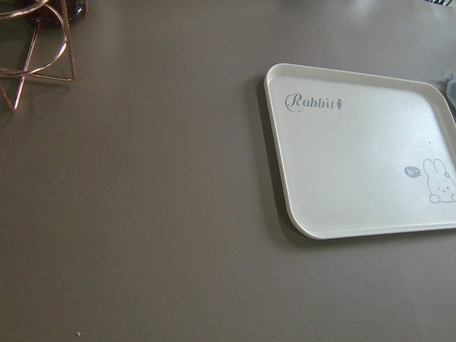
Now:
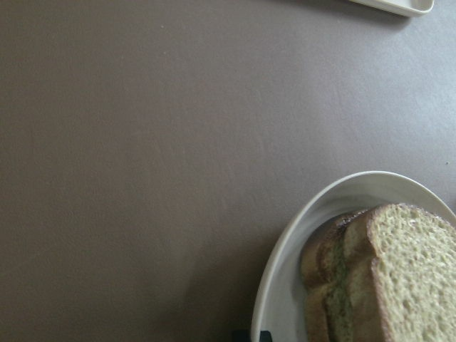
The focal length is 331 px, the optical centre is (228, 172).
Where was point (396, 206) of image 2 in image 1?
out of view
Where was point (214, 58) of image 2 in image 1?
[348, 305]
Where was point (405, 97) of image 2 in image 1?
out of view
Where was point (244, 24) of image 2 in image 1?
[362, 273]
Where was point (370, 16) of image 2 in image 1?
[438, 237]
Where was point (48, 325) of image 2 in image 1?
out of view
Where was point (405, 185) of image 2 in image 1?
out of view
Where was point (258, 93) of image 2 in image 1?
[375, 325]
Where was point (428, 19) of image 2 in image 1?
out of view
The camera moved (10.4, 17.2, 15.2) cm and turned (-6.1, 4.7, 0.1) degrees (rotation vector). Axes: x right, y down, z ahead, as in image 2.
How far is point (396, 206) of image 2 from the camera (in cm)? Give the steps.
Same point in image 1: out of view, so can't triangulate
Depth by eye ≈ 17.8 cm
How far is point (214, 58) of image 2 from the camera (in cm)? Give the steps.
Same point in image 1: (348, 305)
Lens distortion: small
Corrected for the turn = (348, 305) rotated by (6.1, -4.7, -0.1) degrees = (315, 263)
Parallax in y = 263 - 58 = 205 px
Pixels from centre = 263 - 172 = 91 px
Depth = (focal length · move down - pixels from centre · move ahead) / parallax = (331 · 17.2 - 91 · 15.2) / 205 = (5693.2 - 1383.2) / 205 = 4310 / 205 = 21.0 cm
